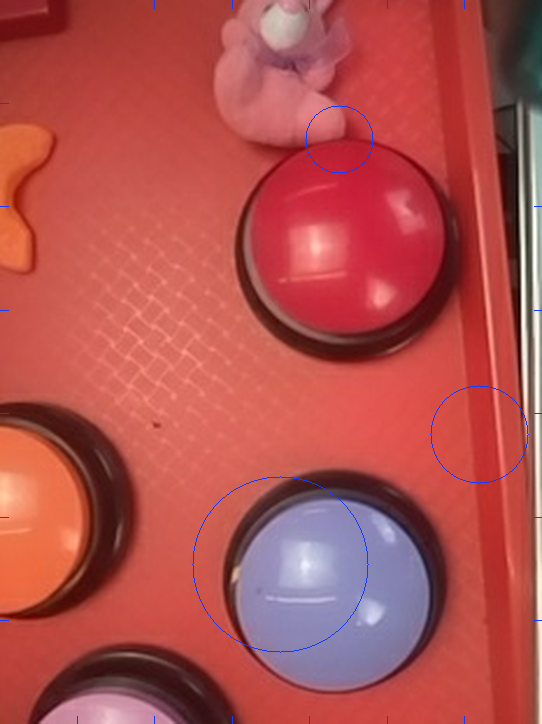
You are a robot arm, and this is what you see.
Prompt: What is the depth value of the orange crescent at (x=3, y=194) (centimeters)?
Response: approximately 33.3 cm

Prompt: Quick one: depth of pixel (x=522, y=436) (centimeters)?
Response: approximately 29.6 cm

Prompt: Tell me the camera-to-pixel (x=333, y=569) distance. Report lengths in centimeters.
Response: approximately 28.3 cm

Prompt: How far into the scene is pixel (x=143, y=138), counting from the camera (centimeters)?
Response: approximately 33.4 cm

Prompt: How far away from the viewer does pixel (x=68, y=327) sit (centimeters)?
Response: approximately 33.5 cm

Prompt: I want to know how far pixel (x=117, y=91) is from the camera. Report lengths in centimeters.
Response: approximately 33.7 cm

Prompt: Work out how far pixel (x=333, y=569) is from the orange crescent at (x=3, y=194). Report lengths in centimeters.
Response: approximately 20.6 cm

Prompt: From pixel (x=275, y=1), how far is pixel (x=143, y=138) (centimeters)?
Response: approximately 8.0 cm

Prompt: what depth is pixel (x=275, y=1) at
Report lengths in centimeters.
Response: approximately 29.4 cm

